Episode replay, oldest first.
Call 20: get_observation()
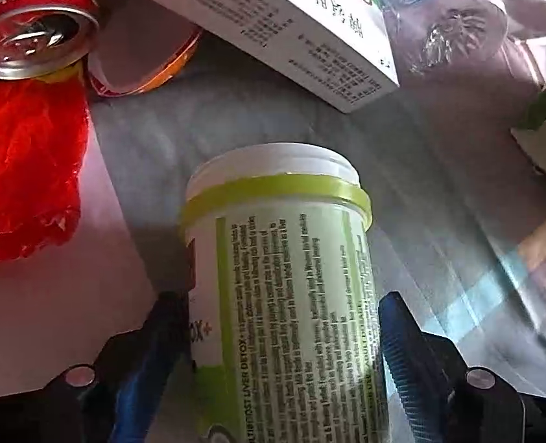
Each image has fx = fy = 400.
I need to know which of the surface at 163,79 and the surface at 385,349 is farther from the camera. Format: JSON {"value": "surface at 163,79"}
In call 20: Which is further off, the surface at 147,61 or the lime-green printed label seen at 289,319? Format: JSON {"value": "surface at 147,61"}
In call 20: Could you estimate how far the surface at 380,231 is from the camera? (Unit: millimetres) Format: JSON {"value_mm": 157}
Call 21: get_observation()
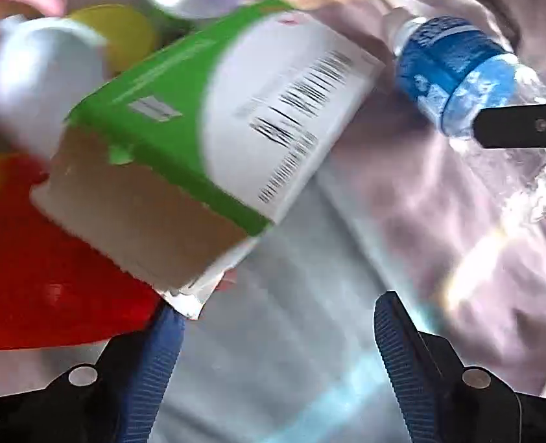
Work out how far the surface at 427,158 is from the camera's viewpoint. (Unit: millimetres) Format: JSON {"value_mm": 221}
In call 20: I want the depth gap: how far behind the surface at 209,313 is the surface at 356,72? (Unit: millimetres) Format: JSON {"value_mm": 65}
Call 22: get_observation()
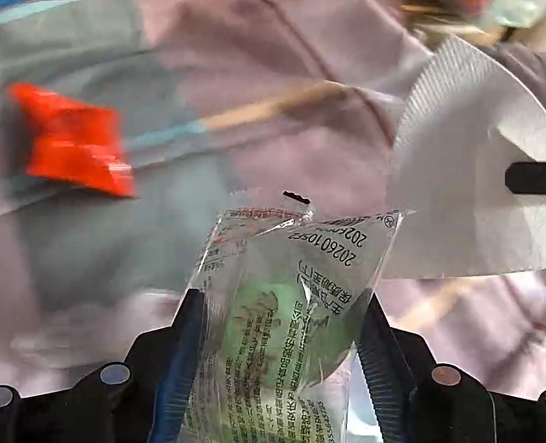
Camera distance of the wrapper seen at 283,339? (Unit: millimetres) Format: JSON {"value_mm": 106}
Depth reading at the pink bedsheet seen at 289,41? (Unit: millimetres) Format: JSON {"value_mm": 378}
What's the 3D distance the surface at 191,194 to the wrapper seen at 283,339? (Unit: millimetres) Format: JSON {"value_mm": 176}
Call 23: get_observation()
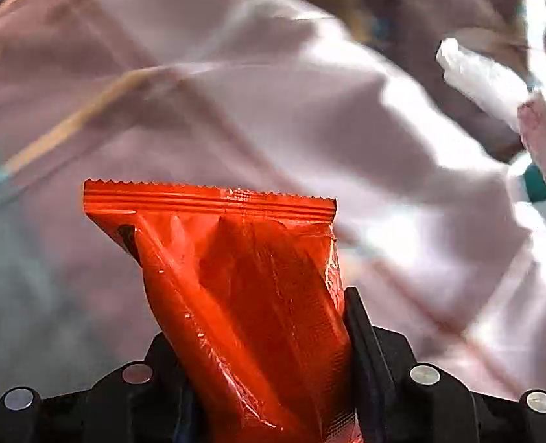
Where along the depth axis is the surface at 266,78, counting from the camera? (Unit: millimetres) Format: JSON {"value_mm": 270}
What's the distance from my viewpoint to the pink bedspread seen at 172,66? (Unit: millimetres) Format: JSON {"value_mm": 280}
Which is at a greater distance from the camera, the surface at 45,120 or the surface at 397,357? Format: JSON {"value": "surface at 45,120"}
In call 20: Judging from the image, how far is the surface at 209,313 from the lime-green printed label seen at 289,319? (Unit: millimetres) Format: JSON {"value_mm": 20}
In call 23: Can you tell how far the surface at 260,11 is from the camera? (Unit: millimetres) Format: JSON {"value_mm": 297}
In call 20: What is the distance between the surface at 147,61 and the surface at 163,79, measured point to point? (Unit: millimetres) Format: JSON {"value_mm": 10}
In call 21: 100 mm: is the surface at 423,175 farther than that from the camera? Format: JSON {"value": true}
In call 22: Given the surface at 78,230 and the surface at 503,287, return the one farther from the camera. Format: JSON {"value": "surface at 503,287"}
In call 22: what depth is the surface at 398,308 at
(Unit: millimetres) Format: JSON {"value_mm": 253}
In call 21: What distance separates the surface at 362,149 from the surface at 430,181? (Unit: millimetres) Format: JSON {"value_mm": 46}
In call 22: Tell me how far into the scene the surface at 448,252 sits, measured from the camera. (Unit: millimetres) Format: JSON {"value_mm": 209}
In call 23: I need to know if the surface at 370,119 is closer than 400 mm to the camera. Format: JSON {"value": true}
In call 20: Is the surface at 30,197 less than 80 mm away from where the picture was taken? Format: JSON {"value": false}
